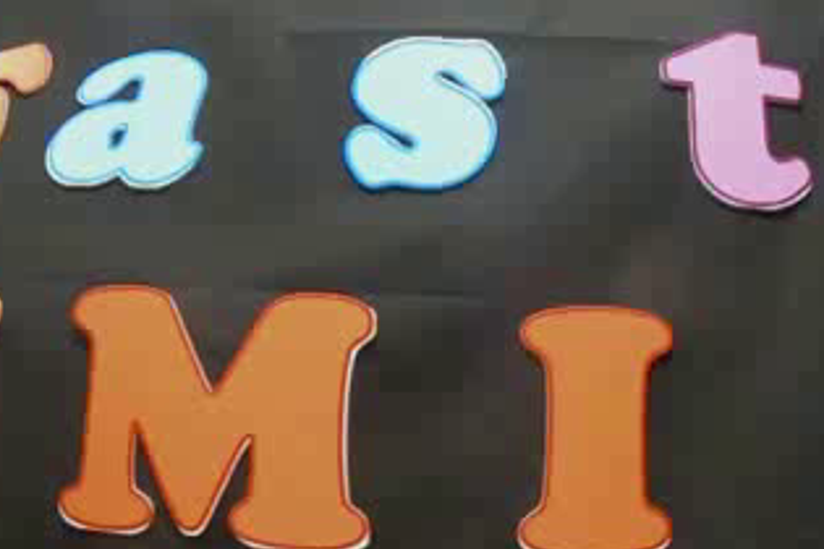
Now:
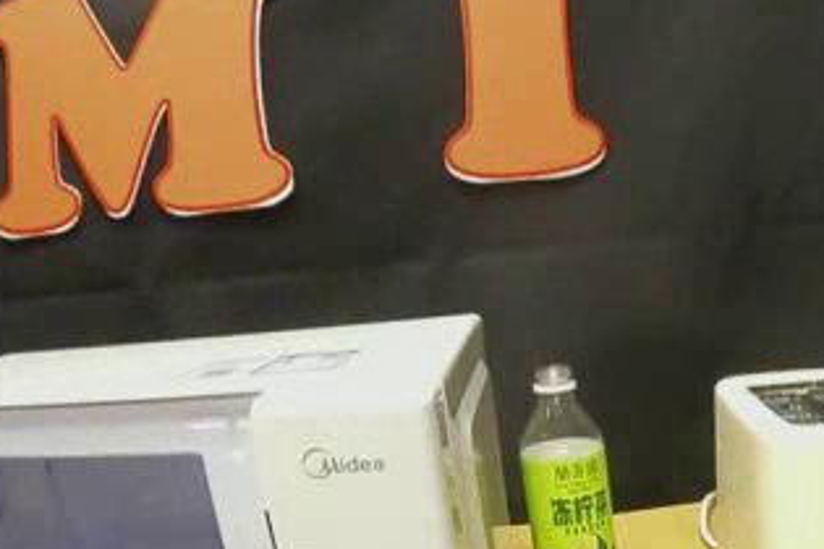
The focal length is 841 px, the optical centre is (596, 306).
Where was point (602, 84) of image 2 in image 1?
[673, 472]
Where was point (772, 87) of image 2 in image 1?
out of view
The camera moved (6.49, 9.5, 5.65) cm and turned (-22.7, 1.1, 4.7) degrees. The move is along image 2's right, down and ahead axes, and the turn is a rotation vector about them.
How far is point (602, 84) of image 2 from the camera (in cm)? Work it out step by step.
In image 1: (673, 472)
Lens distortion: too large to triangulate
Estimated depth: about 87.9 cm
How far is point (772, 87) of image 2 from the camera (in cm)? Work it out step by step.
In image 1: out of view, so can't triangulate
Estimated depth: about 89.4 cm
